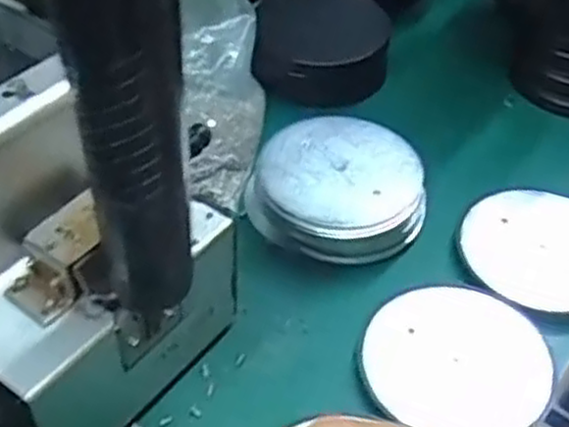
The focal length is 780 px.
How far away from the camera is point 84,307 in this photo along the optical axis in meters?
0.322

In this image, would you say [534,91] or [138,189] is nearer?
[138,189]

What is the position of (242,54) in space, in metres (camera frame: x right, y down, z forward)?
(-0.026, -0.102, 0.508)

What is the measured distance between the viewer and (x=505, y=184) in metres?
0.499

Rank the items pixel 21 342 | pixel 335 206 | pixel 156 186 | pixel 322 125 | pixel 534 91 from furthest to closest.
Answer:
pixel 534 91 → pixel 322 125 → pixel 335 206 → pixel 21 342 → pixel 156 186

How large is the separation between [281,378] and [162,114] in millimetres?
189

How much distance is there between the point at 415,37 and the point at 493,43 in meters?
0.059

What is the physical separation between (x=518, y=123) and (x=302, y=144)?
0.579ft

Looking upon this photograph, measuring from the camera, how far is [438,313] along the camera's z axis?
0.413 m

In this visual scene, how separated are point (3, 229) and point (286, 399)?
0.156 metres

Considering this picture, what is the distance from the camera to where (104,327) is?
317 mm

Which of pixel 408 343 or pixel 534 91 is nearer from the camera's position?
pixel 408 343

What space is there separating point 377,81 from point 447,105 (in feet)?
0.175

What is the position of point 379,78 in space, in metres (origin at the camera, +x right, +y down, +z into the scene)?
(0.068, -0.097, 0.564)

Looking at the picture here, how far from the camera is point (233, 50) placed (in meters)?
0.502

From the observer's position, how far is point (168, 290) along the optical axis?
30.9 centimetres

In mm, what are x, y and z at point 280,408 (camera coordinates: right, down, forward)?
(-2, 97, 382)

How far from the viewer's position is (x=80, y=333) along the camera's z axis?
316 millimetres

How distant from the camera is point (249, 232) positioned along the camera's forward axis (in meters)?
0.463

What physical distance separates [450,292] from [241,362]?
0.395 ft

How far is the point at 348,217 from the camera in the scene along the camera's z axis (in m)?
0.430

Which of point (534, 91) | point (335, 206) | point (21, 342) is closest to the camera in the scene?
point (21, 342)

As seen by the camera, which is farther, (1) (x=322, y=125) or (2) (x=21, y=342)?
(1) (x=322, y=125)
